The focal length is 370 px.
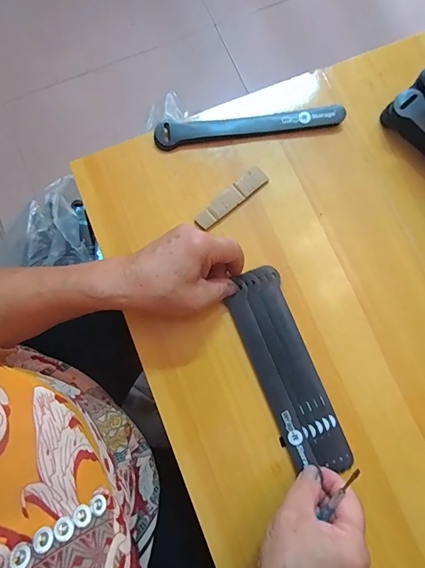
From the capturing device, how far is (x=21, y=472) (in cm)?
21.1

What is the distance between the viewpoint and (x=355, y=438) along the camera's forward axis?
0.340 meters

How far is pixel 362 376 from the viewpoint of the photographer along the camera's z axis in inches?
13.57

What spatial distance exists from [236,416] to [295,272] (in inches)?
5.92

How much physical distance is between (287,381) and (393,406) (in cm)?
10.0

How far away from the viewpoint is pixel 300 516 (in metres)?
0.276

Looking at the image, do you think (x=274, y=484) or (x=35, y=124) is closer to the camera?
(x=274, y=484)

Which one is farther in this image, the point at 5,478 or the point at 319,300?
the point at 319,300

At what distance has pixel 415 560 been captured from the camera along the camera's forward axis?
33.0 centimetres

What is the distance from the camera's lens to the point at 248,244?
0.377m

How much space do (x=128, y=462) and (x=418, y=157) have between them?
1.413 ft

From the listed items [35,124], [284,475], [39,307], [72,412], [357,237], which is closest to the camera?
[72,412]

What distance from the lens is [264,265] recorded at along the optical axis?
1.215 feet

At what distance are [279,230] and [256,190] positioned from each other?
48 millimetres

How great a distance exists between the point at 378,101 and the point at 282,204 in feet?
0.524

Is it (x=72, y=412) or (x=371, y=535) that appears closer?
(x=72, y=412)

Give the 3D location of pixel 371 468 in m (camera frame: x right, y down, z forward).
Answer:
(0.145, 0.168, 0.338)

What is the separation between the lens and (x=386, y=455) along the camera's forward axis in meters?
0.341

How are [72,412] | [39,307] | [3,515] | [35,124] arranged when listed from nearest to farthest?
1. [3,515]
2. [72,412]
3. [39,307]
4. [35,124]

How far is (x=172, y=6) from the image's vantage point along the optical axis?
105.8 cm

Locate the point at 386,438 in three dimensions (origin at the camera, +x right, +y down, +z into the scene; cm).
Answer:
(16.0, 14.3, 34.1)

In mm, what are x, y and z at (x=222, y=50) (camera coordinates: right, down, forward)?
(29, -668, 1060)

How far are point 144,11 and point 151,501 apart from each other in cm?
119.7
